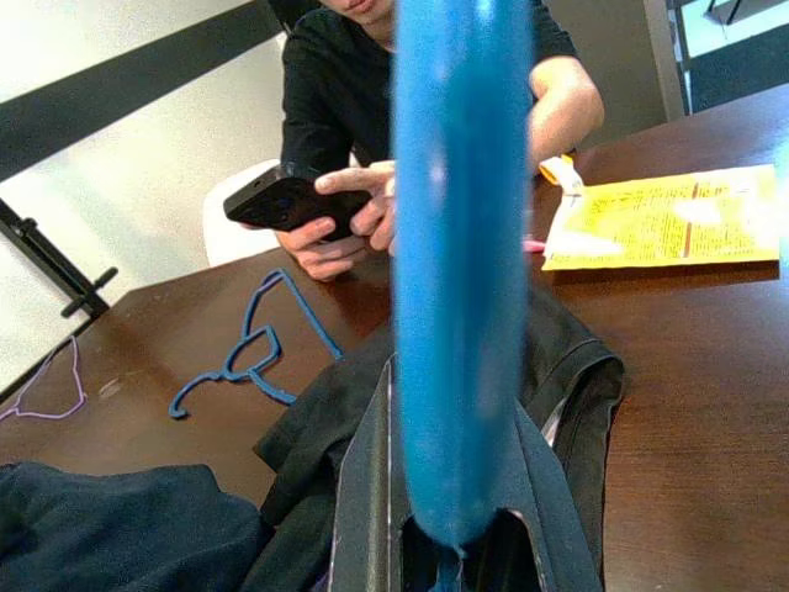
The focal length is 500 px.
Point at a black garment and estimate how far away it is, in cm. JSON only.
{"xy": [335, 104], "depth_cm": 80.8}
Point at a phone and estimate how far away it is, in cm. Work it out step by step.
Pixel: (280, 200)
Endpoints: (241, 188), (358, 210)
Size in the image = sqrt((358 - 241)^2 + (210 - 188)^2) = 119 px
Real size ≈ 10.5 cm
Depth = focal length * real size / size in the image = 500 * 10.5 / 119 = 44.1 cm
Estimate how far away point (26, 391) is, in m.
0.807
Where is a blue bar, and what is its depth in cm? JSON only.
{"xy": [464, 52], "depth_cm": 4.4}
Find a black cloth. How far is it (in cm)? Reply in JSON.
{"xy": [160, 529], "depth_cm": 27.4}
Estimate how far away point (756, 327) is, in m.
0.277
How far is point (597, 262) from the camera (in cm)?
37.0
